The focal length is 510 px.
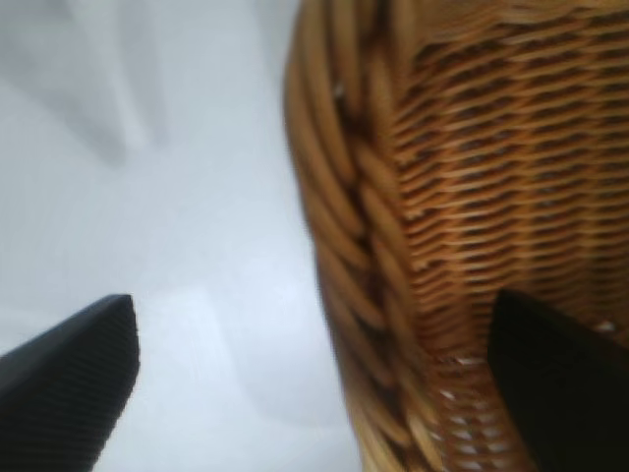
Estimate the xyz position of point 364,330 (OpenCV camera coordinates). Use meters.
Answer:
(0.007, 0.017, 0.082)

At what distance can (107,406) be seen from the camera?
10.8 cm

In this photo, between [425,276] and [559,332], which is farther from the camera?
[425,276]

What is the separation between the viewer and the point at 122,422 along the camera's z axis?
0.634ft

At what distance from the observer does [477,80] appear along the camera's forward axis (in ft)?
0.474

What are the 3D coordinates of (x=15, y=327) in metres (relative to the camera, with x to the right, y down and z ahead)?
(-0.100, 0.035, 0.168)

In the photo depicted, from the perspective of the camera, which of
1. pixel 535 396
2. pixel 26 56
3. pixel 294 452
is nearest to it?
pixel 535 396

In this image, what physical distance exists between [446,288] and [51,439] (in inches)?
4.97

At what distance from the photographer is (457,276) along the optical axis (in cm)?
17.4

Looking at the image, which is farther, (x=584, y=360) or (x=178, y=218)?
(x=178, y=218)

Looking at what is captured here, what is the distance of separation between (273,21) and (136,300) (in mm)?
101

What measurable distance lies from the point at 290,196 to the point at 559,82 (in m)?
0.088

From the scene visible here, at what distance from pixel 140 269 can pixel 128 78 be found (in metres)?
0.061

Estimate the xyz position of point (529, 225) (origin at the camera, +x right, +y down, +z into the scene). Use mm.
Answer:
(69, 1, 169)

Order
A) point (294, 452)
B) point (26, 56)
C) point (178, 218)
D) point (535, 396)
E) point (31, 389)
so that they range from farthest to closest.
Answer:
point (294, 452)
point (178, 218)
point (26, 56)
point (535, 396)
point (31, 389)

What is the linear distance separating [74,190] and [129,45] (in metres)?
0.047

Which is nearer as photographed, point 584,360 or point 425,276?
point 584,360

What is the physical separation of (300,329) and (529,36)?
4.81 inches

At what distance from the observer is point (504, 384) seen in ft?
0.386

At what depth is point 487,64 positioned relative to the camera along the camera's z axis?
0.145 metres

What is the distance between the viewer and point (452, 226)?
0.539 ft

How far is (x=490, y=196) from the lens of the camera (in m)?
0.159

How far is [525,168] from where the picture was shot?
0.159m
